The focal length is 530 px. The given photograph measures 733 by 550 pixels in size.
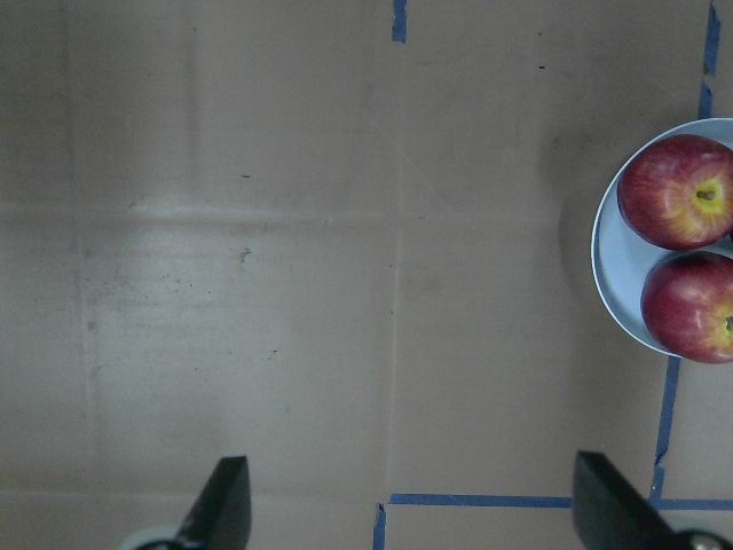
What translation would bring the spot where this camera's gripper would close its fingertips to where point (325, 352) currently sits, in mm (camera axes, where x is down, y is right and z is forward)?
(4, -46, 272)

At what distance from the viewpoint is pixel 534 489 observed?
45.3 centimetres

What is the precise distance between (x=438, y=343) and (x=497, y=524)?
171 mm

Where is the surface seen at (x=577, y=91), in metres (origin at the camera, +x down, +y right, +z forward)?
(-0.140, 0.158, 0.399)

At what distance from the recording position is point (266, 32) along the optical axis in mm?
391

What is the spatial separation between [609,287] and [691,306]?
6.2cm

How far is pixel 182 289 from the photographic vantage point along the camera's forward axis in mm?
423

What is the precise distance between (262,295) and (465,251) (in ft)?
0.539

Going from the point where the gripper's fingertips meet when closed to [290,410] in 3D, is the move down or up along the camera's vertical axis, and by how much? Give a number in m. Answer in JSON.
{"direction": "down", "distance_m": 0.053}

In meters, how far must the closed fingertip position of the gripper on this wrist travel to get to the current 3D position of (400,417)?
0.288

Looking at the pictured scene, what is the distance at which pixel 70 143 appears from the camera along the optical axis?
0.404 m

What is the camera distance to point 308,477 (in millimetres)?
450

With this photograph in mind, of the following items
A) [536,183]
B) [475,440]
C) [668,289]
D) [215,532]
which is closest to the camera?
[215,532]

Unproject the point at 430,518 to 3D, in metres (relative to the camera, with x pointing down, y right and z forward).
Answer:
(0.208, 0.053, 0.457)

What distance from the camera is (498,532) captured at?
0.459 m

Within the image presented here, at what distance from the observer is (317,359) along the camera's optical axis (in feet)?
1.420

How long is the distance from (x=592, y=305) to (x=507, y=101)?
17.4 cm

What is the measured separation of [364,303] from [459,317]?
0.254ft

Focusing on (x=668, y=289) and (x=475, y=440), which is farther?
(x=475, y=440)

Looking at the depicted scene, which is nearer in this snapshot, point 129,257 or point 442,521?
point 129,257

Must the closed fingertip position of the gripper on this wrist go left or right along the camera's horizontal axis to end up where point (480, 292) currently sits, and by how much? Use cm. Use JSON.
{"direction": "right", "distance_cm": 7.8}

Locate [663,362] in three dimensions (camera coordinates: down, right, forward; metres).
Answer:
(0.070, 0.242, 0.435)

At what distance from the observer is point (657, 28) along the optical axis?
1.286 ft

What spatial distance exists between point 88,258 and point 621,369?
438 mm

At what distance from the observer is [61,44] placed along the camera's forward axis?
0.392 meters

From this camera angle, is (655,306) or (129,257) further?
(129,257)

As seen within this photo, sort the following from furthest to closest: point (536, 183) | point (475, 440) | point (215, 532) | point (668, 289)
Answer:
point (475, 440) → point (536, 183) → point (668, 289) → point (215, 532)
